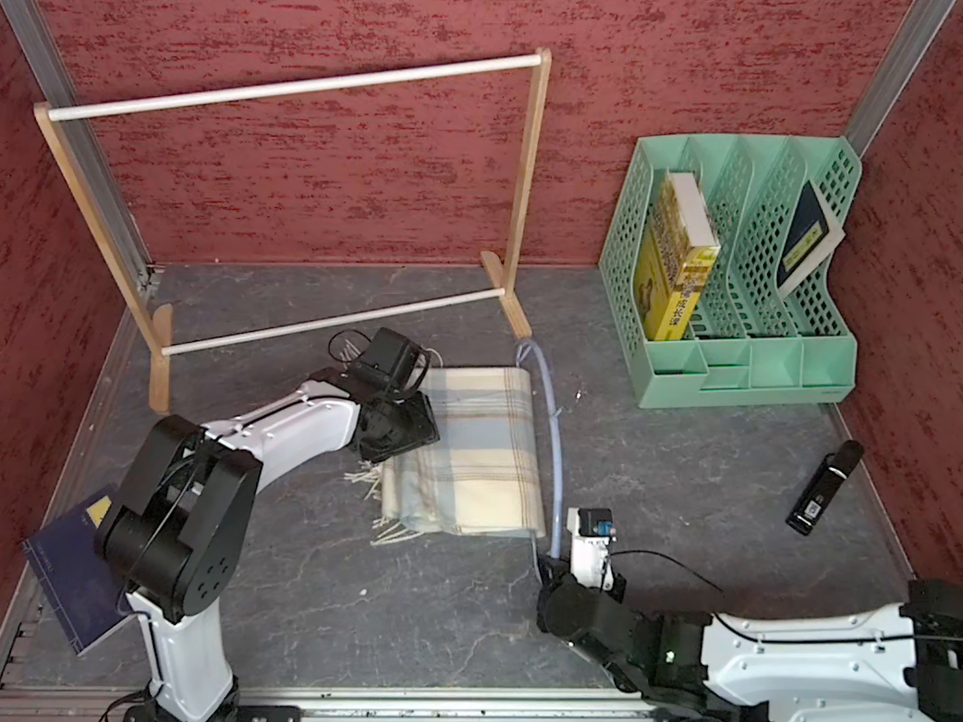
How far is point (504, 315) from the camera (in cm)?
116.1
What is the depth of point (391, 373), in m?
0.78
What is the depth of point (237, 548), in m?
0.53
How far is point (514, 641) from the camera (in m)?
0.83
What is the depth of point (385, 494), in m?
0.91
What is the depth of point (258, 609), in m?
0.85
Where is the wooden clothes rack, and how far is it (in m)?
(164, 351), 1.082 m
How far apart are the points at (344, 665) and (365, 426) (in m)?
0.32
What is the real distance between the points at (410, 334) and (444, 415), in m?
0.20
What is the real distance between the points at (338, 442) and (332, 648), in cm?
31.9
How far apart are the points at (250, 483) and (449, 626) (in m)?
0.45
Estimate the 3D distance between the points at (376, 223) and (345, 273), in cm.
11.2
